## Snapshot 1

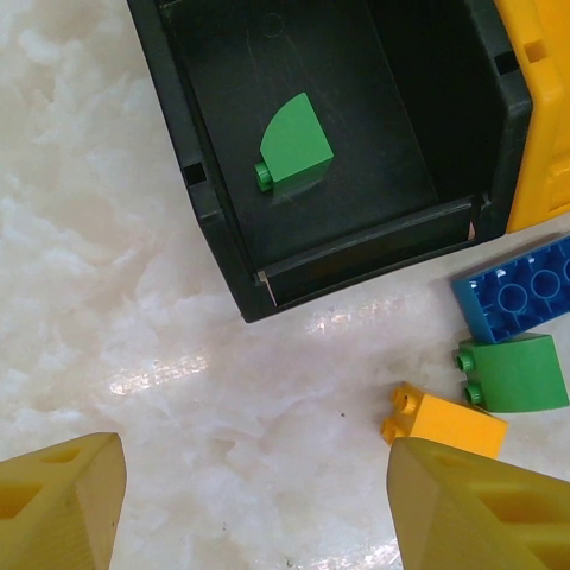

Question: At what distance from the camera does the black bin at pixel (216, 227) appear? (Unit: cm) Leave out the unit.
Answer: 16.4

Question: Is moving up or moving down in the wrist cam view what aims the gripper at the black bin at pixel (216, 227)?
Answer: up

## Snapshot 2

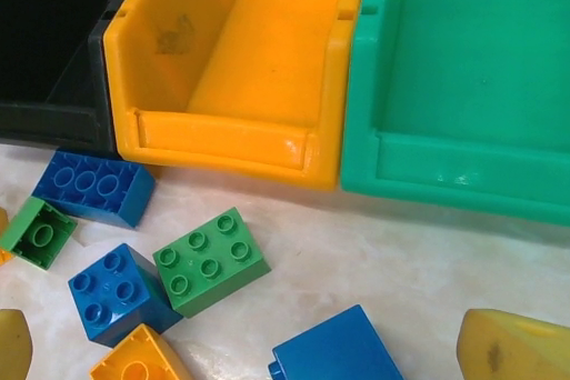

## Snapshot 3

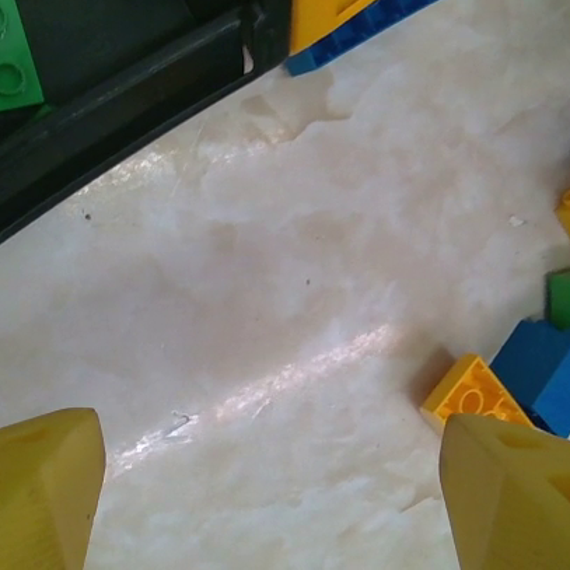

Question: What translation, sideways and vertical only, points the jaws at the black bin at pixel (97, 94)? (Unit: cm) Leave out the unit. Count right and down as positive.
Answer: -4.5, -4.3

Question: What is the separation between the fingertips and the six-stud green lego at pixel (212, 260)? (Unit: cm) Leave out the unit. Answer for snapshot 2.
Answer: 11.2

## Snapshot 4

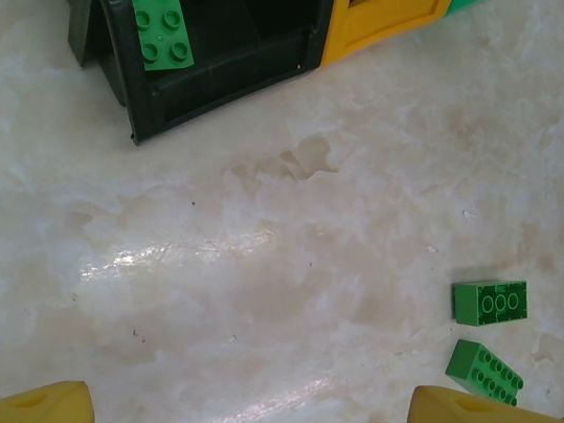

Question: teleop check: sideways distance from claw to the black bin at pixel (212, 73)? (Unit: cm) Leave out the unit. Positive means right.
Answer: -1.8

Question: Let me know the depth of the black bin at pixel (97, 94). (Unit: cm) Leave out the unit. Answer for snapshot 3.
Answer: 14.0

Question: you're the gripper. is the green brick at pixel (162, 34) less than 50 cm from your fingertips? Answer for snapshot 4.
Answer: Yes

